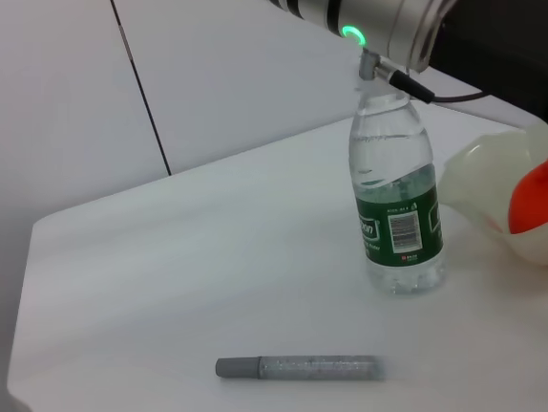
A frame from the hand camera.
Is the bottle at <397, 210> less than 7 inches away from where the picture was taken? Return JSON.
Answer: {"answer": false}
How far away from the viewer does the point at <348, 81> sit? In inches, please. Return JSON.
Answer: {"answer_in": 35.2}
The grey art knife at <297, 367> — depth? In inches, please. Return JSON.
Answer: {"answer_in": 14.9}
How far back from the lens is the pale fruit plate at <482, 187>? In inches, please. Return JSON.
Answer: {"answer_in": 20.4}
ok so the point at <225, 158> and the orange at <539, 206>, which one is further away from the camera in this shot
Return JSON.
Answer: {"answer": "point at <225, 158>"}
Q: distance between the grey art knife at <297, 367> and the bottle at <397, 210>? In inches, please. Return JSON.
Answer: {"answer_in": 5.1}
